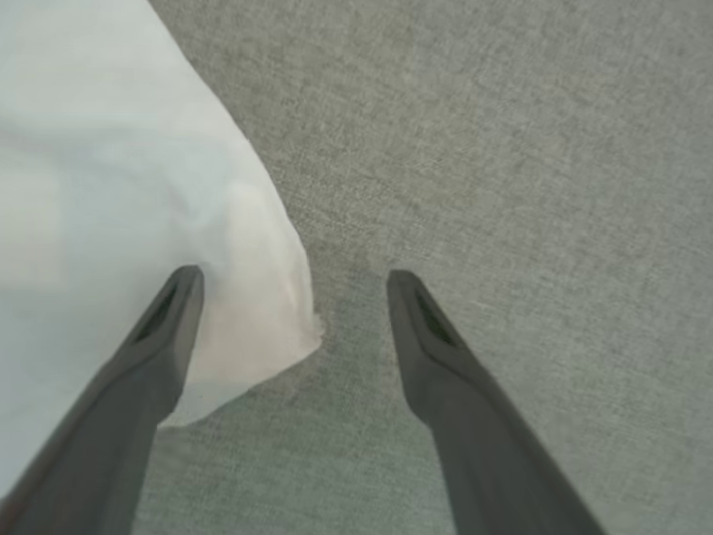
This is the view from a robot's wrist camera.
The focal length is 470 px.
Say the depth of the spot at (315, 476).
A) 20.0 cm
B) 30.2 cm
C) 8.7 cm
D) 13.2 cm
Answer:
D
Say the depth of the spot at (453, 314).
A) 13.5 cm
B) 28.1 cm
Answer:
A
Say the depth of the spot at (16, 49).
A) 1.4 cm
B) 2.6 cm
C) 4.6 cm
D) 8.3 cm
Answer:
D
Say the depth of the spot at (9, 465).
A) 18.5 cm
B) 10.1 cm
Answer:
B
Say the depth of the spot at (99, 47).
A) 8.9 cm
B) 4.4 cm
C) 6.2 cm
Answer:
A
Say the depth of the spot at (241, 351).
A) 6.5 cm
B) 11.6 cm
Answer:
B
